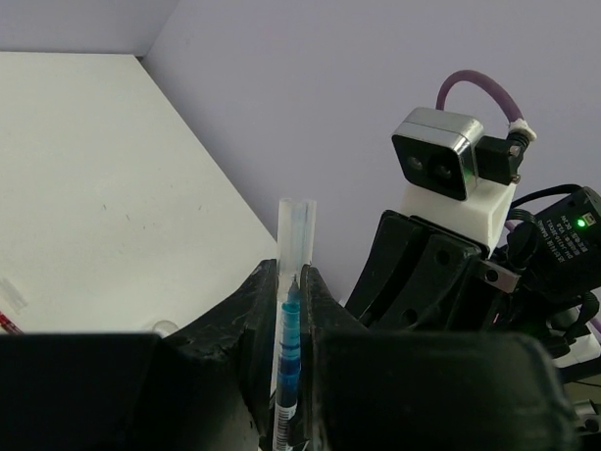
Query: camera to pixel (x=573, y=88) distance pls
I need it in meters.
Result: About 0.565 m
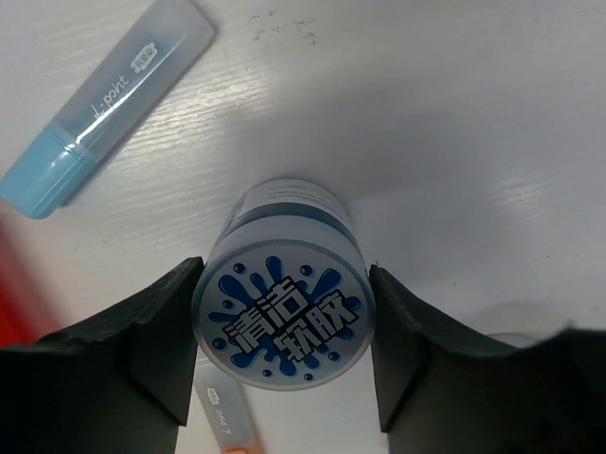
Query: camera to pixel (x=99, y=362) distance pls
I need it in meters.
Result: About 0.068 m
